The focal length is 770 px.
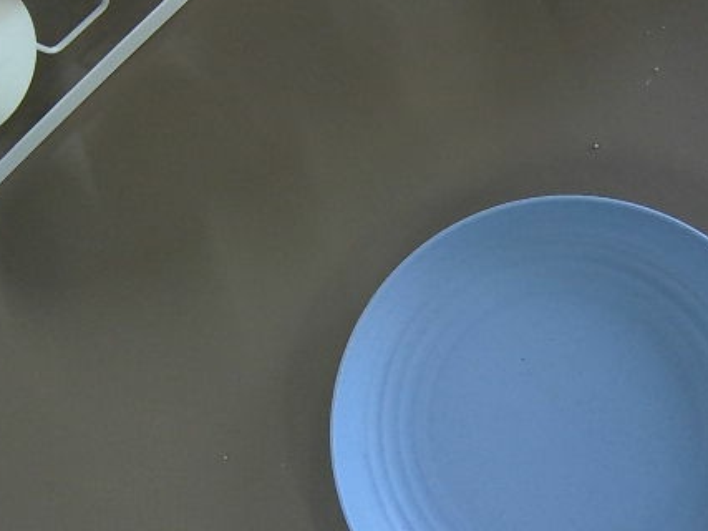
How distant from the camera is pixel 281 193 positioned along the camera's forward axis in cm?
40.9

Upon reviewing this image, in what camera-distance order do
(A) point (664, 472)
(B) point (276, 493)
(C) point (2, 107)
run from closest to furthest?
(C) point (2, 107)
(A) point (664, 472)
(B) point (276, 493)

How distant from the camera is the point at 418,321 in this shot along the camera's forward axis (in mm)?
386

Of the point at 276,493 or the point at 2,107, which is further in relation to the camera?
the point at 276,493

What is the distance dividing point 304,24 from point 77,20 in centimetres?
12.6

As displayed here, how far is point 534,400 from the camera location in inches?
15.09

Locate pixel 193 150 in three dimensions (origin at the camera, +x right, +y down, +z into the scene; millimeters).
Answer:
(-86, -62, 418)

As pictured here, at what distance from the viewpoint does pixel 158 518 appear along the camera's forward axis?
415 mm

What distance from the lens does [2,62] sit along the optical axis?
32.6 cm

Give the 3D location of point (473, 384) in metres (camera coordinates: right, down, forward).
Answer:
(0.060, 0.060, 0.388)

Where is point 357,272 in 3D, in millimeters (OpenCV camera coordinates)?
(2, 4, 403)

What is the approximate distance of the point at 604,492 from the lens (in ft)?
1.24

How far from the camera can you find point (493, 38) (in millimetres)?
393

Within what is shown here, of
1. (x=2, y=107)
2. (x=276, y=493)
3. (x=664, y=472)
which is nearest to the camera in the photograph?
(x=2, y=107)

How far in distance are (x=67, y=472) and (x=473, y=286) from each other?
237 millimetres

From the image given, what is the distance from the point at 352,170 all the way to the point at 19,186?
185 millimetres

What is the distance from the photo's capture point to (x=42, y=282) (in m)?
0.43

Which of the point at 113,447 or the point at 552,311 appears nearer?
the point at 552,311

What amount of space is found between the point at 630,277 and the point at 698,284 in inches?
1.24

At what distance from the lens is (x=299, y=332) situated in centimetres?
40.6

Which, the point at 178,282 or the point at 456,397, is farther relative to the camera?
the point at 178,282

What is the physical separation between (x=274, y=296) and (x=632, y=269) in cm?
18.2

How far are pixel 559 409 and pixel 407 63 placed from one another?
19.3cm
